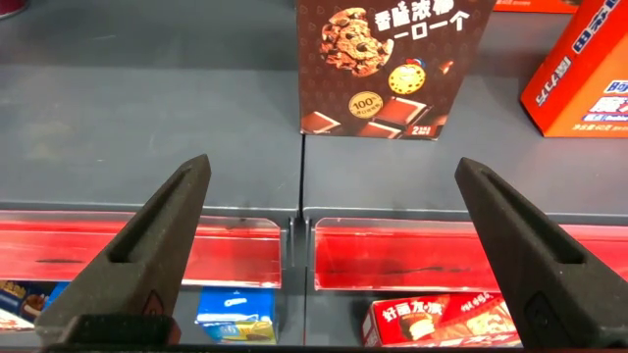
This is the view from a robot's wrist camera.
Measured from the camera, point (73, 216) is 17.5 cm away.
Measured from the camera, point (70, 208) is 18.2 cm away.
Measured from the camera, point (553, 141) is 22.0 cm away.
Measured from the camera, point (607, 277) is 7.2 cm away.
